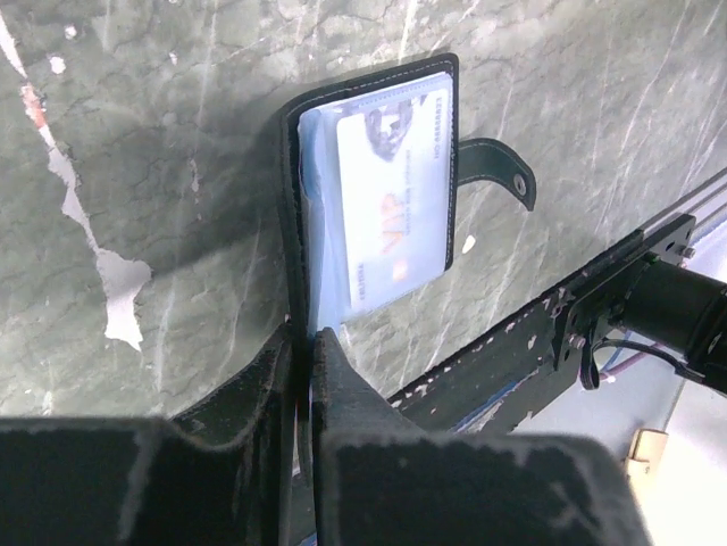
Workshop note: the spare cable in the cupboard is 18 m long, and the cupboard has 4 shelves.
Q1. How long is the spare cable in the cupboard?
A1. The spare cable is 18 m long.

Q2. the depth at the point at (189, 237)? (Unit: metres)
A2. 0.162 m

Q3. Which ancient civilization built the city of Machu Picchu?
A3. Machu Picchu was built by the Inca.

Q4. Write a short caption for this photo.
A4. A robot gripper reaches down to a dark card holder lying on a worn, marbled grey surface.

Q5. The point at (186, 304) or the point at (501, 238), which one's closer?
A5. The point at (186, 304)

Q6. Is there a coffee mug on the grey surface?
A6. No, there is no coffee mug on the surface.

Q7. the depth at the pale card at (393, 193)? (Unit: metres)
A7. 0.194 m

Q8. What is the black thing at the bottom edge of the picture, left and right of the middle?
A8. It is the gripper, with its two dark fingers pointing up into the picture.

